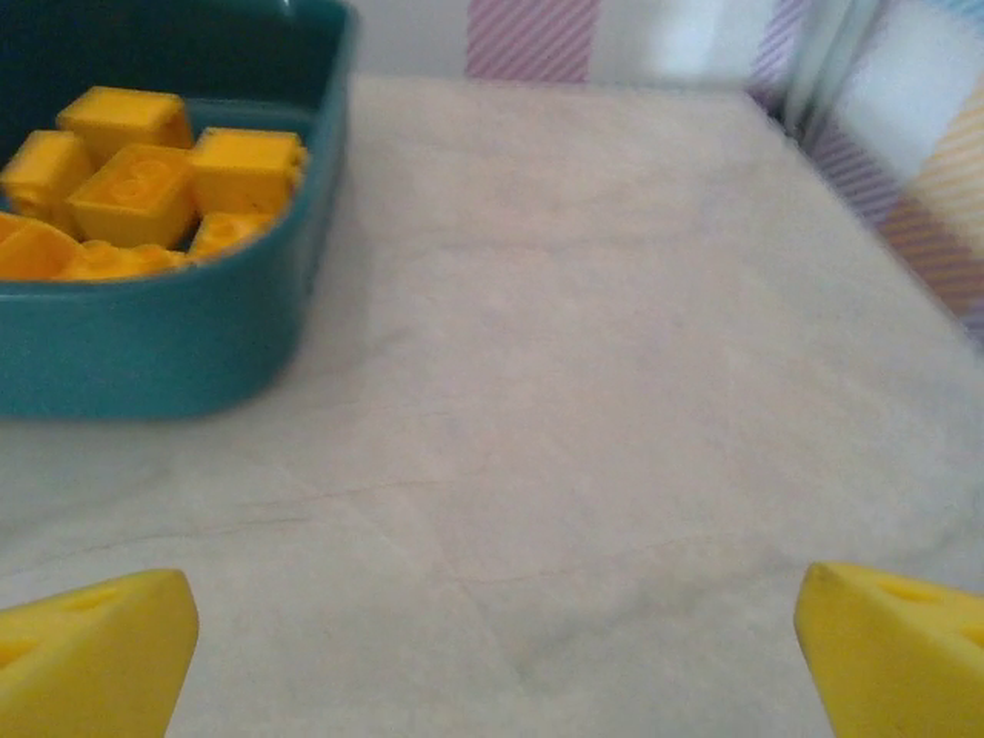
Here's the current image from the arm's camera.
- remaining gripper advance to the yellow lego at (111, 119): 208mm
- lateral and vertical fingertip move to the yellow lego at (111, 119): left: 162mm, up: 56mm
